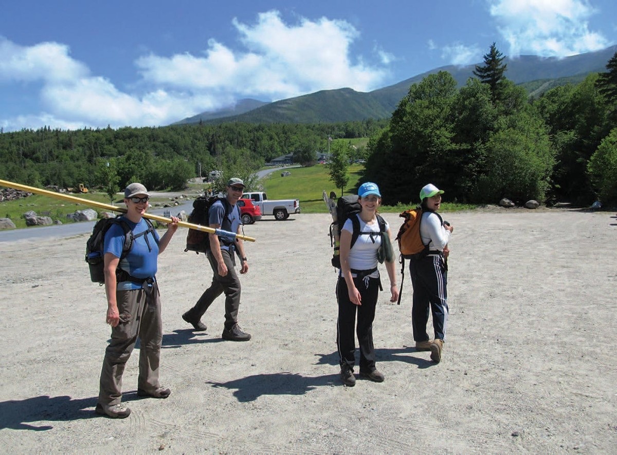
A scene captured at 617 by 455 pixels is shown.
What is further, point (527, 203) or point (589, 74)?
point (589, 74)

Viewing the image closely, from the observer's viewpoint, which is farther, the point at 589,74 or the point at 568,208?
the point at 589,74

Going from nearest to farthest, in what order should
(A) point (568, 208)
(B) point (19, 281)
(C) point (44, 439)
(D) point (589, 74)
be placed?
1. (C) point (44, 439)
2. (B) point (19, 281)
3. (A) point (568, 208)
4. (D) point (589, 74)

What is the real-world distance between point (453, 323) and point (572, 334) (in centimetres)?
154

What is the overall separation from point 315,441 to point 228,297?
272 centimetres

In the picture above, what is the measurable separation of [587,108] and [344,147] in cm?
2781

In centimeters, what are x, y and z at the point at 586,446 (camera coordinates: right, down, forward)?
(216, 170, 339)

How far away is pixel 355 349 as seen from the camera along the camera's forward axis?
5.02 m

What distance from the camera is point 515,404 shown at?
13.4ft

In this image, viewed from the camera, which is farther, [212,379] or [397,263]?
[397,263]

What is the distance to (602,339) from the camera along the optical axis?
18.5 ft

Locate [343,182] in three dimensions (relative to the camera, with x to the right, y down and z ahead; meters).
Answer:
(4.63, -5.95, 57.31)

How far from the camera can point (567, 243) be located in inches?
568

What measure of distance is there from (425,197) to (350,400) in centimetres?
246

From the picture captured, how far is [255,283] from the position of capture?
982cm

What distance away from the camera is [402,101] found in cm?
5234

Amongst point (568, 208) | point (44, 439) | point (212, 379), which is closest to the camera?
point (44, 439)

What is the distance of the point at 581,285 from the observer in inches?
341

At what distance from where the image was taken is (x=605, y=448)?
335 cm

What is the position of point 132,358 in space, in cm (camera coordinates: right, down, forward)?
(-218, 162, 541)

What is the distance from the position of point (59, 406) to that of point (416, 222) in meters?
4.21

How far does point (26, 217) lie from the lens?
33.0 metres

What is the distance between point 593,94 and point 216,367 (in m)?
59.6
